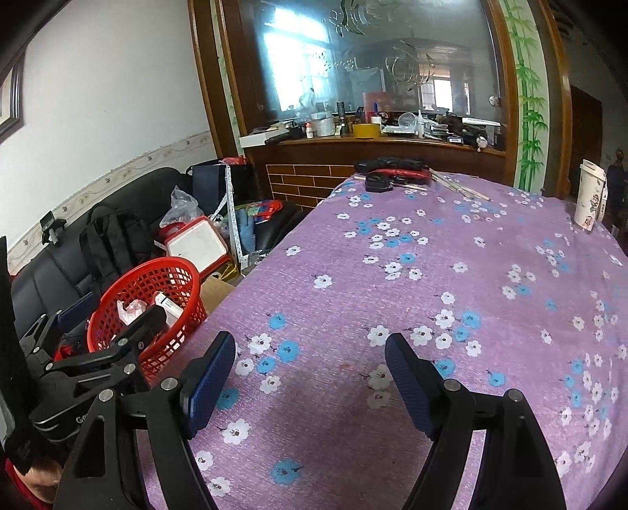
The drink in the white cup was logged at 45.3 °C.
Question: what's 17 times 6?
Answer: 17 times 6 is 102.

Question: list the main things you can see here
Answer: A table with a floral cloth, a red plastic basket, a white cup, a black sofa with bags on it, a cluttered ledge under a mirror, and black gripper jaws.

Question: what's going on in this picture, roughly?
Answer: A black gripper is held over a table with a purple floral cloth in a cluttered room, with a sofa and a red basket on the left and a mirror above a ledge at the back.

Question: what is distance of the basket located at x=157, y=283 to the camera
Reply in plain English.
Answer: Along the camera's viewing axis, the basket located at x=157, y=283 is 360 mm out.

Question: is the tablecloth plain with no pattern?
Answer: No, it's printed with white and blue flowers.

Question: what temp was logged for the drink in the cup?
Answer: 45.3 °C

